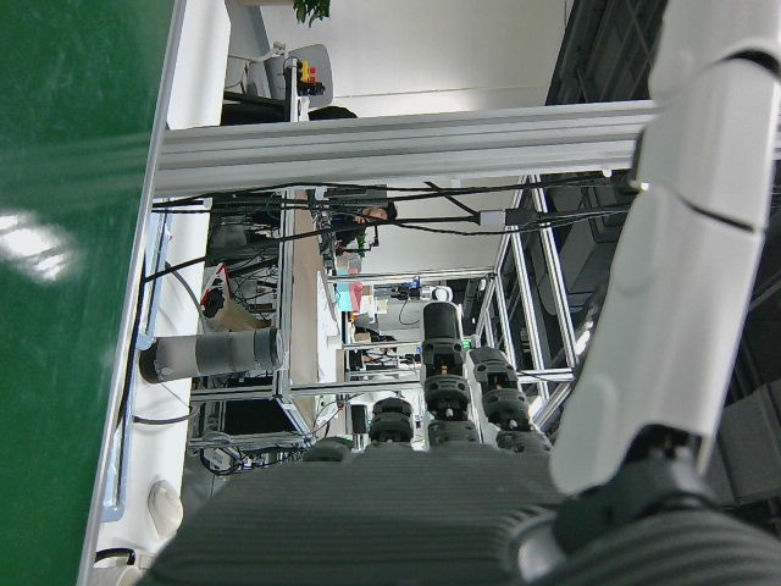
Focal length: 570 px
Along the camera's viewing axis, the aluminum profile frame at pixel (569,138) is 52.1 cm out.
